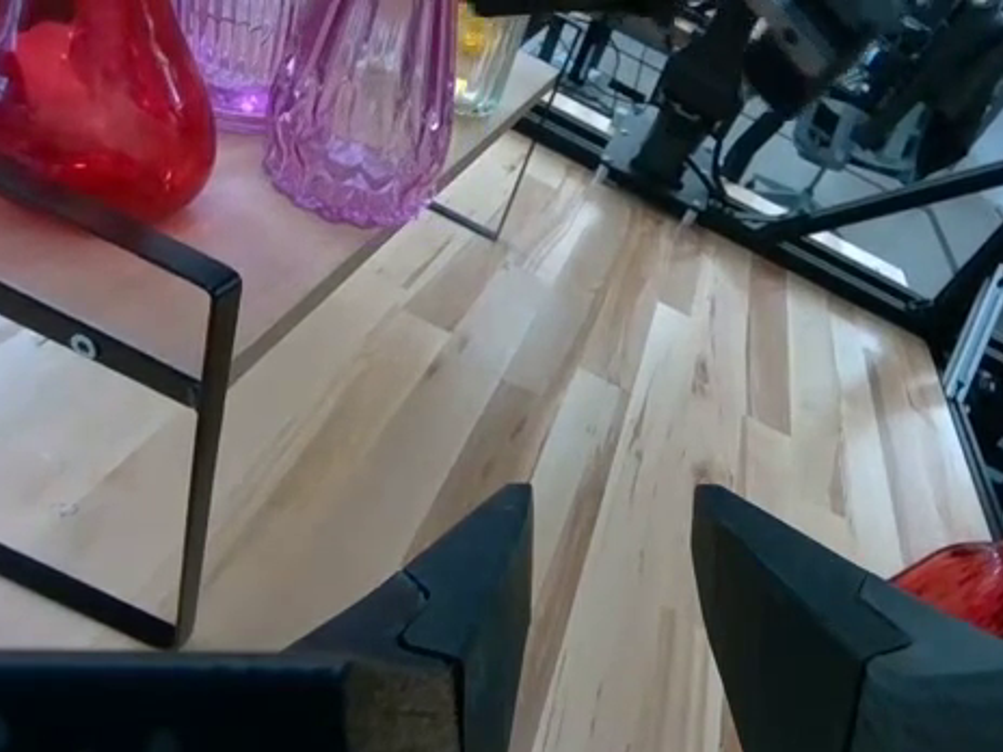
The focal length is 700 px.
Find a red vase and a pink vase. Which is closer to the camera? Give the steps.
Red vase: at (973, 580), depth: about 39.6 cm
Pink vase: at (364, 83), depth: about 25.6 cm
Comparison: 25.6 < 39.6
Answer: pink vase
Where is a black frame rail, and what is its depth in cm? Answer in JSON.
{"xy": [195, 390], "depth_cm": 19.0}
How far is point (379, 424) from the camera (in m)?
0.40
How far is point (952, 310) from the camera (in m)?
0.77
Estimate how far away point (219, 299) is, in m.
0.17
